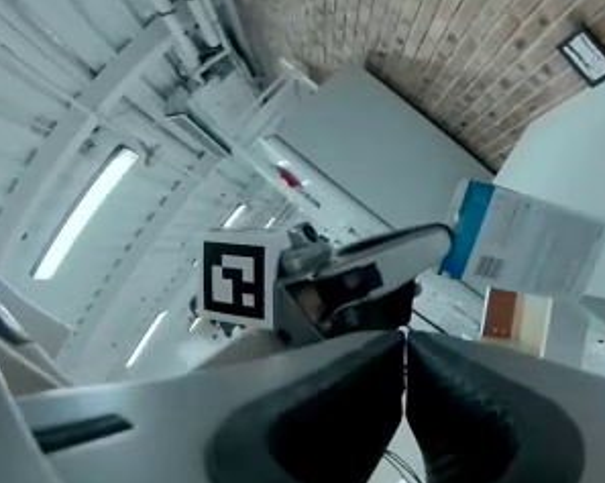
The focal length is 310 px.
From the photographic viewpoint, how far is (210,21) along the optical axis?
1.741 m

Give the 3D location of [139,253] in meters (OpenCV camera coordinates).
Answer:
(-2.056, 0.191, 4.021)

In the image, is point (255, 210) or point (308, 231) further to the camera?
point (255, 210)

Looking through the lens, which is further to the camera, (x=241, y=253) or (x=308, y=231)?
(x=308, y=231)

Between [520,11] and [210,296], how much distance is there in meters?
0.909

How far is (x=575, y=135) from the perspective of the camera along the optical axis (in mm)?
485

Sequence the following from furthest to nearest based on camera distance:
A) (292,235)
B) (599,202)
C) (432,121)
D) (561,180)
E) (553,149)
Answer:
(432,121), (553,149), (561,180), (599,202), (292,235)

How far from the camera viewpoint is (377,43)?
1.110 metres

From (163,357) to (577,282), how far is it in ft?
21.284

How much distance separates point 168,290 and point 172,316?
0.466m

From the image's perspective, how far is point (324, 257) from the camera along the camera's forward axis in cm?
26.3

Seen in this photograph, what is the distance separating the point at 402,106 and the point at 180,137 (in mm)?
2709

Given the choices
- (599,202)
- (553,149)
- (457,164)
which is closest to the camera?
(599,202)

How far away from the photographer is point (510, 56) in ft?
2.178

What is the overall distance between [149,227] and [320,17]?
3.488 metres

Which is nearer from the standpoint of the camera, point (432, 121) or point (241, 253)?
point (241, 253)

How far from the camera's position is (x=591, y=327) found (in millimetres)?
521

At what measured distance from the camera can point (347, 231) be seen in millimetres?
1797

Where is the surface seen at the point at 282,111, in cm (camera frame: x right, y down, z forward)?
(-16.9, -85.5, 200.8)

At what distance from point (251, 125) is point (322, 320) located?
185.9cm

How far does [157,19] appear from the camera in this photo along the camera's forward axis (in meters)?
1.850

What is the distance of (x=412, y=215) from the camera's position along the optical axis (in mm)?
1206

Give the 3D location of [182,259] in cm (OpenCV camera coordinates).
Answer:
(-208.2, 34.0, 562.5)
